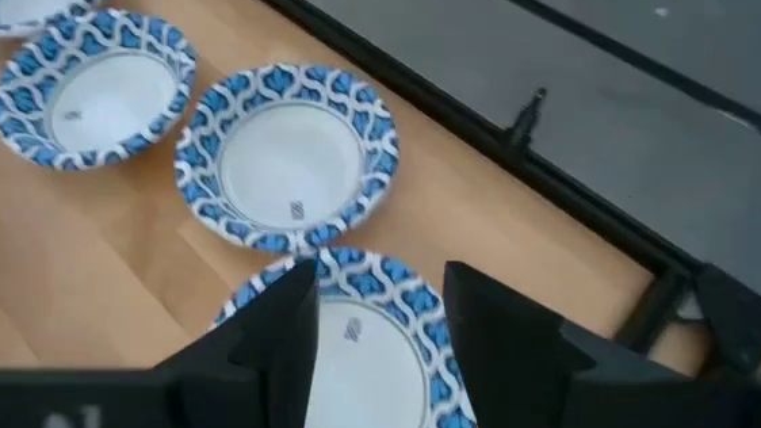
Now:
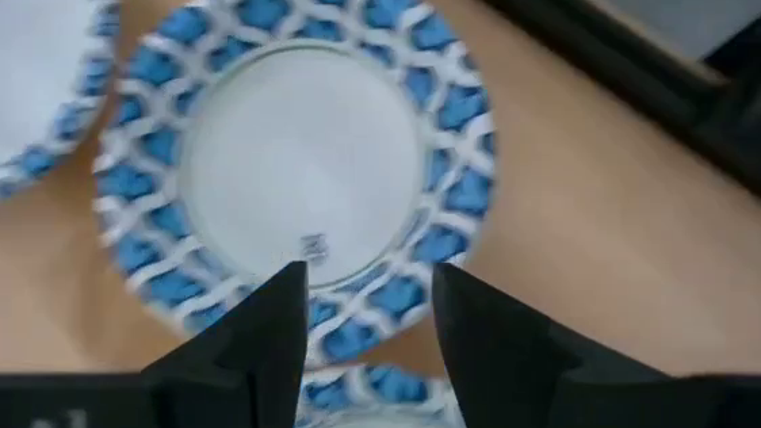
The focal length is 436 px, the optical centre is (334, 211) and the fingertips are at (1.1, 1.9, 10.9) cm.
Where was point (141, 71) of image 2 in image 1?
[208, 101]
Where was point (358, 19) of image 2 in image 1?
[329, 88]
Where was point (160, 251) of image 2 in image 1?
[209, 194]
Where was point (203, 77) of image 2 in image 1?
[238, 113]
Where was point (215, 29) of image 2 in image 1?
[250, 87]
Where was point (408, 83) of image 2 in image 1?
[354, 120]
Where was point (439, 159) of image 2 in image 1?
[370, 155]
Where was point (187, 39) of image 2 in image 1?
[234, 90]
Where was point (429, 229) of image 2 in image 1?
[365, 186]
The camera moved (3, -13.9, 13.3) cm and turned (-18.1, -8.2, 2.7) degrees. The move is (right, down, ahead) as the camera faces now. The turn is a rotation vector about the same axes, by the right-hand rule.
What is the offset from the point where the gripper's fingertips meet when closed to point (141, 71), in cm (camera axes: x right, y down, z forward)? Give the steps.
Same point in image 1: (208, 101)
Lens distortion: small
Without the rotation = (208, 101) rotated by (18.1, 8.2, -2.7) degrees = (252, -52)
Shift in y = -52 - 71 = -123 px
Pixels from centre = -52 - 211 = -263 px
Depth = (focal length · move down - pixels from centre · move ahead) / shift = (436 · (-13.9) - (-263) · 13.3) / (-123) = (-6060.4 - (-3497.9)) / (-123) = -2562.5 / (-123) = 20.8 cm
Right of the camera ≈ -9.3 cm
Down from the camera ≈ -6.8 cm
From the fingertips = (right, down, depth) - fingertips = (-9.3, -6.8, 20.8) - (1.1, 1.9, 10.9) = (-10.4, -8.7, 9.9) cm
Between the fingers? no
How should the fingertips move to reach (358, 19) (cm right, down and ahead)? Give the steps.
Same point in image 1: (329, 88)
Lens distortion: small
Without the rotation = (329, 88) rotated by (18.1, 8.2, -2.7) degrees = (386, -85)
Shift in y = -85 - 19 = -104 px
Pixels from centre = -85 - 211 = -296 px
Depth = (focal length · move down - pixels from centre · move ahead) / shift = (436 · (-13.9) - (-296) · 13.3) / (-104) = (-6060.4 - (-3936.8)) / (-104) = -2123.6 / (-104) = 20.4 cm
Right of the camera = (x - centre x) · depth / focal length = (358 - 334) · 20.4 / 436 = 1.1 cm
Down from the camera = (y - centre y) · depth / focal length = (19 - 211) · 20.4 / 436 = -9.0 cm
From the fingertips = (right, down, depth) - fingertips = (1.1, -9.0, 20.4) - (1.1, 1.9, 10.9) = (0.0, -10.9, 9.5) cm
Between the fingers? no
